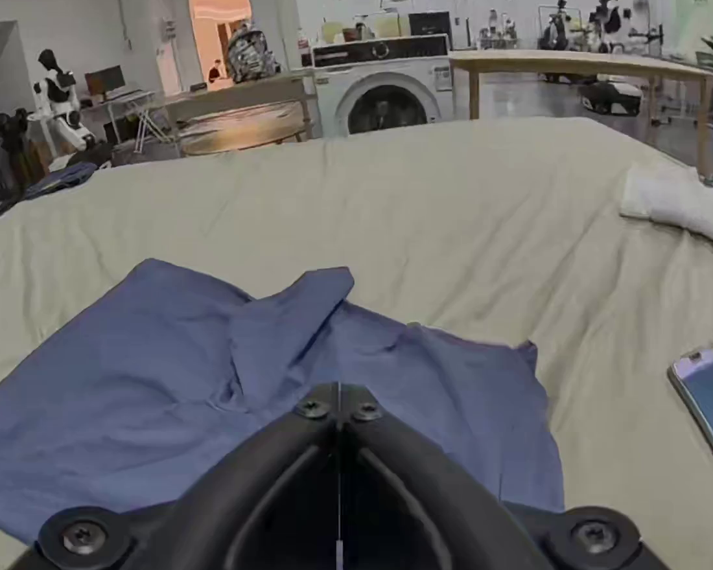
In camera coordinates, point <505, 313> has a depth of 37.8 cm.
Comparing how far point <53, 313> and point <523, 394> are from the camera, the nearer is point <523, 394>.
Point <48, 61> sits 240.7 cm from the camera.
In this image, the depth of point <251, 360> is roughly 36.4 cm.
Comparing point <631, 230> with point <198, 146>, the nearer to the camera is point <631, 230>.
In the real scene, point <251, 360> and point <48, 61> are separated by 434.9 cm, point to point.
